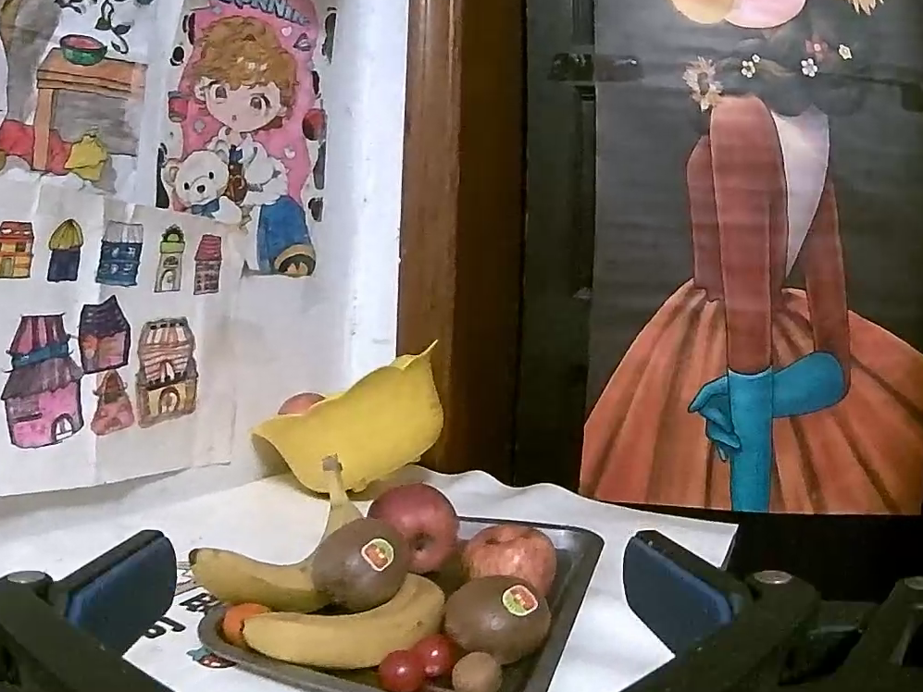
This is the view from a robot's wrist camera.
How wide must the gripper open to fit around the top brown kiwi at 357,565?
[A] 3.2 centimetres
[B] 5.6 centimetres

B

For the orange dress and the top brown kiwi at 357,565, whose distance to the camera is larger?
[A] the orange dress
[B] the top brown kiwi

A

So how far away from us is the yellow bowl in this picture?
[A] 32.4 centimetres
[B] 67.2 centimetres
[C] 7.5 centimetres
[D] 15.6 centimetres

B

